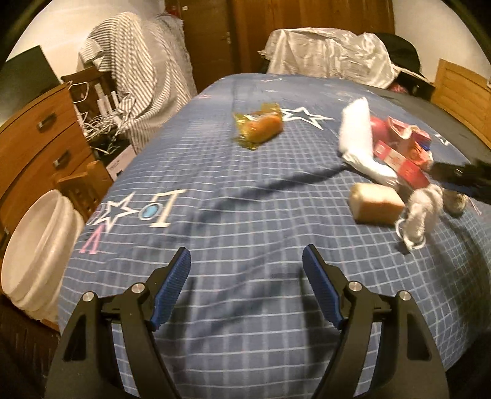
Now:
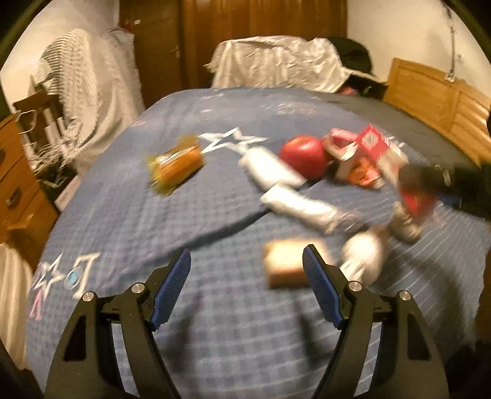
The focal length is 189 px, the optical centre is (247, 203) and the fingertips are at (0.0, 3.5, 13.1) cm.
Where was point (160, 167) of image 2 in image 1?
[249, 123]
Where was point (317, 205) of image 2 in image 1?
[386, 169]
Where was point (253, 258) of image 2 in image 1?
[341, 199]
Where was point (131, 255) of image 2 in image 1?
[223, 190]
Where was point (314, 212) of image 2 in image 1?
[384, 174]
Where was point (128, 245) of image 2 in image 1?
[220, 183]
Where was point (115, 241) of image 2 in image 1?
[204, 180]
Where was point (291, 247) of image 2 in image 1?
[376, 189]
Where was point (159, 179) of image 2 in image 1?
[248, 134]
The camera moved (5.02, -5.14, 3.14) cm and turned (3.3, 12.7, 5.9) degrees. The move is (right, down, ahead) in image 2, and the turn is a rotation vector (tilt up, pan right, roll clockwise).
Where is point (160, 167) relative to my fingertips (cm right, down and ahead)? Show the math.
In image 1: (249, 123)
Lens distortion: too large to triangulate
Estimated depth ≈ 23.8 cm
Right of the camera ≈ -12.1 cm
Down from the camera ≈ -5.0 cm
Offset = (right, down, depth) - fingertips = (-12.1, -5.0, 23.8) - (0.0, 3.5, 13.1) = (-12.1, -8.5, 10.7) cm
If I closed now, would that point be between the fingertips? no
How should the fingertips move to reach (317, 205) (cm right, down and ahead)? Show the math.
In image 1: (386, 169)
Lens distortion: too large to triangulate
Estimated depth ≈ 19.9 cm
Right of the camera ≈ 7.7 cm
Down from the camera ≈ 0.3 cm
Offset = (right, down, depth) - fingertips = (7.7, 0.3, 19.9) - (0.0, 3.5, 13.1) = (7.7, -3.2, 6.8) cm
If I closed now, would that point be between the fingertips? no
